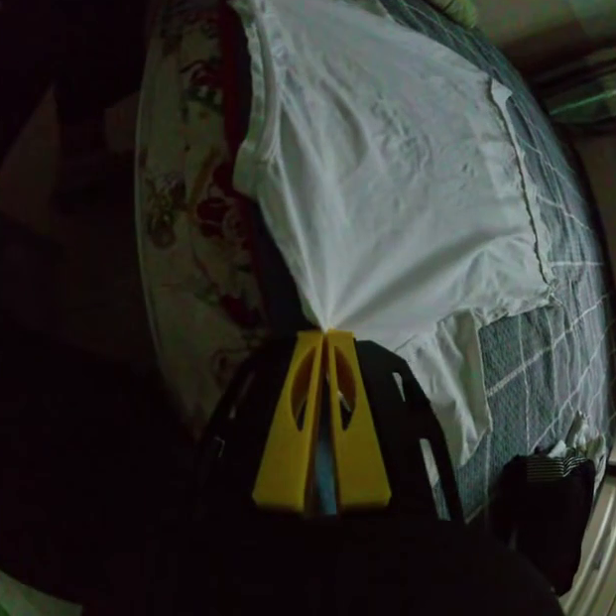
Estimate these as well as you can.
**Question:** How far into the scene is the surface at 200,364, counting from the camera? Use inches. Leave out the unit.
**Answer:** 8.0

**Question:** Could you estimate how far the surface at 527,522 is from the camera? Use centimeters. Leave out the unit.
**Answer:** 29.7

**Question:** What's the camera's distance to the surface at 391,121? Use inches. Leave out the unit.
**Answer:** 12.2

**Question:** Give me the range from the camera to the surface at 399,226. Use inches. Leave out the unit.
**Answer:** 11.2

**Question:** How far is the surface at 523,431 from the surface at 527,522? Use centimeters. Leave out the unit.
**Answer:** 17.5

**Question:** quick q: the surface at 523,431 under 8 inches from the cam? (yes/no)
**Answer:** No

